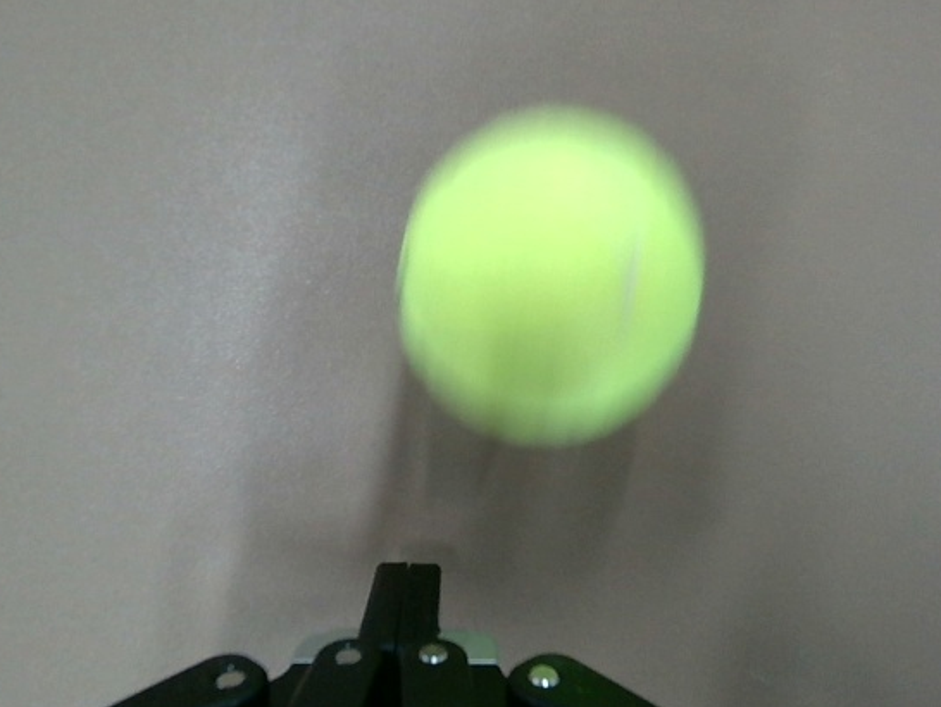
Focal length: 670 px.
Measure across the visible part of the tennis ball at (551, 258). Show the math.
Real size ≈ 8.6 cm
Edge pixels: (551, 107), (551, 444)
Apparent size = 444 - 107 = 337 px
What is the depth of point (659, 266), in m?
0.14
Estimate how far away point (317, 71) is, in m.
0.17
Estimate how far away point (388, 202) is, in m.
0.17
